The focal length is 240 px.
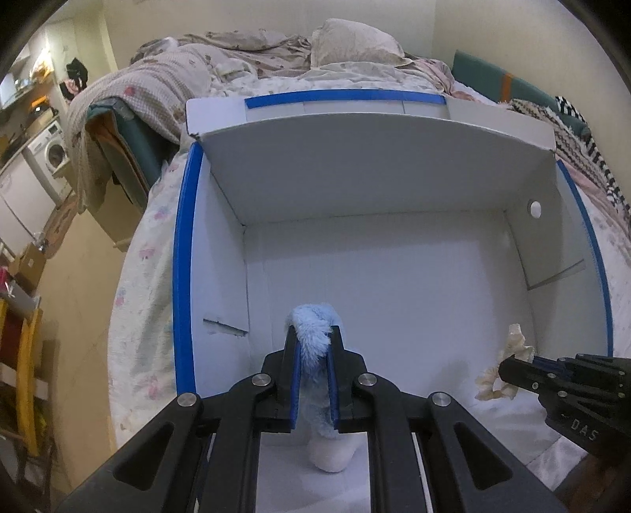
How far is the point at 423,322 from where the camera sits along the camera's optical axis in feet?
0.677

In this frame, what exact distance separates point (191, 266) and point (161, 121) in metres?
0.427

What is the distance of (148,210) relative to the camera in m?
0.300

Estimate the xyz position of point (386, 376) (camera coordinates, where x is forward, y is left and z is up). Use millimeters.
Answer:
(192, -64, -95)

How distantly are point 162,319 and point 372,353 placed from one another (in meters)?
0.222

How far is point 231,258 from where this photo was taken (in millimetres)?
189

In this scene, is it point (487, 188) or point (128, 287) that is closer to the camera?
point (487, 188)

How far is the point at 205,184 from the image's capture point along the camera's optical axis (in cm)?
13.9

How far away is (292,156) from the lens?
0.514 ft

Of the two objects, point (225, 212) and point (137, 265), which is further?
point (137, 265)

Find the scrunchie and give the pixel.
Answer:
(512, 351)

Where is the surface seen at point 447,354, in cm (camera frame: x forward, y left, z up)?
(19.5, -12.7, -8.2)

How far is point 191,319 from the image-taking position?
10.4 centimetres

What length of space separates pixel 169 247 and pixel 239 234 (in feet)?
0.398

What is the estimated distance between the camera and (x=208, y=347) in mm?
119

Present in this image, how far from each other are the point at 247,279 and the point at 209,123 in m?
0.144

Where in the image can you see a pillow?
[354,43]

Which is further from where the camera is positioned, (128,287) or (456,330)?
(128,287)

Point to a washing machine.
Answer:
(53, 152)

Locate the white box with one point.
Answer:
[354,178]

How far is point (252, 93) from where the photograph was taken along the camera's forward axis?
24.98 inches
